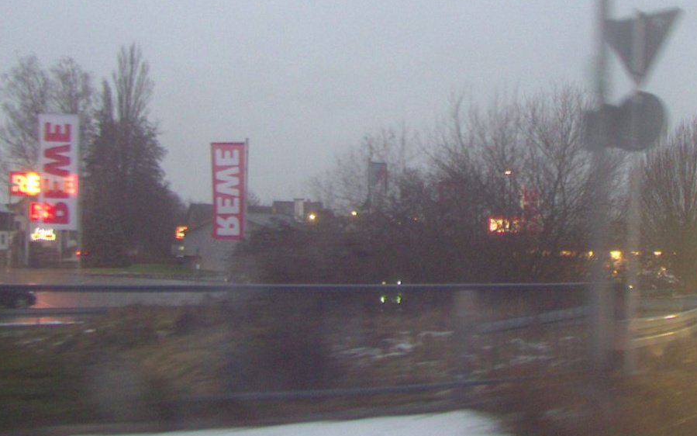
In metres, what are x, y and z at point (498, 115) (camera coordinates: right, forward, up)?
(4.24, 21.73, 2.76)

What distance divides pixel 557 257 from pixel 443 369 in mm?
8960

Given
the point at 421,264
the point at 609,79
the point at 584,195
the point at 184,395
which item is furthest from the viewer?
the point at 421,264

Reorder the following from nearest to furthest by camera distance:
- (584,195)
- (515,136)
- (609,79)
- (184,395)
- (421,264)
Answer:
1. (609,79)
2. (184,395)
3. (515,136)
4. (584,195)
5. (421,264)

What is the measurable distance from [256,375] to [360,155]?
40.3 ft

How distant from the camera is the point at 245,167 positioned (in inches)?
1289

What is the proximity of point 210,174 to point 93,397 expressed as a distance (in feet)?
55.6

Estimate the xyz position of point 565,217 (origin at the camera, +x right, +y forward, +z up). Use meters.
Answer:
(5.88, 20.67, 0.01)

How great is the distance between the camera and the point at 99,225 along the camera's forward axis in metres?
73.8

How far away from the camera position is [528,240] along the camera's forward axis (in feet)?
63.5

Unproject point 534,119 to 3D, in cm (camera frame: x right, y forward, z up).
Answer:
(473, 1943, 237)

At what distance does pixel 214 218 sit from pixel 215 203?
599 mm

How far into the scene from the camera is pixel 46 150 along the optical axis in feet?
92.5

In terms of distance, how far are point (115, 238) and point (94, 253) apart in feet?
7.80

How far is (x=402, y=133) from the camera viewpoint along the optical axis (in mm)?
23662

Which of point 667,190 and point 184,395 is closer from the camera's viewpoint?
point 184,395

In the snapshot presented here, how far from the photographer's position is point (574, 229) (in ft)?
66.1

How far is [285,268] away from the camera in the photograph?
975 cm

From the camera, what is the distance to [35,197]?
28.1 metres

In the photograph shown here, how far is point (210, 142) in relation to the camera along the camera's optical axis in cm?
3265

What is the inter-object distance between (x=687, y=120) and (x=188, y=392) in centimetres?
2741

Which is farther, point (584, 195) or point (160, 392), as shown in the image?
point (584, 195)

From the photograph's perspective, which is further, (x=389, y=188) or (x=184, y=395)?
(x=389, y=188)
